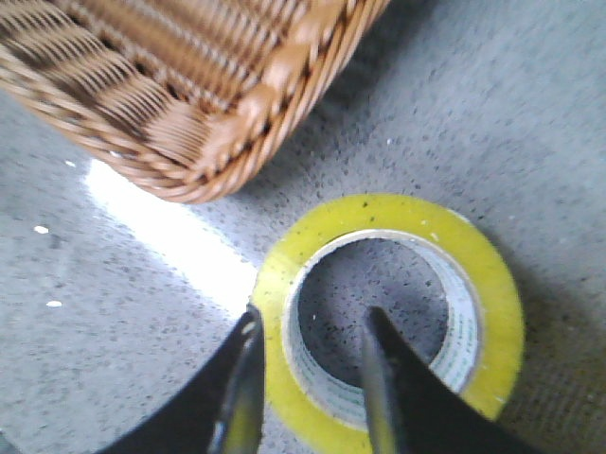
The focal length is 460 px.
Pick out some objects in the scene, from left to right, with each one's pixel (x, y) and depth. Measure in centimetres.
brown wicker basket: [187, 100], 22.9 cm
yellow tape roll: [478, 358], 18.4 cm

